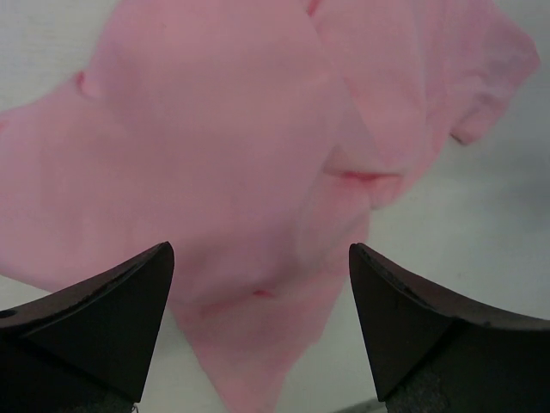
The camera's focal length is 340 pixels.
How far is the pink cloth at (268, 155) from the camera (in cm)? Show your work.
Actual size ≈ 27.1 cm
Opposite edges: (105, 29), (365, 230)
Size in pixels = √((365 - 105)² + (230 - 29)²) = 329 px
Distance from the camera = focal length × actual size / size in pixels = 340 × 27.1 / 329 = 28.0 cm
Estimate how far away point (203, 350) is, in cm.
26.8
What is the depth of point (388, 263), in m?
0.115
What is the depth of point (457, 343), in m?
0.062
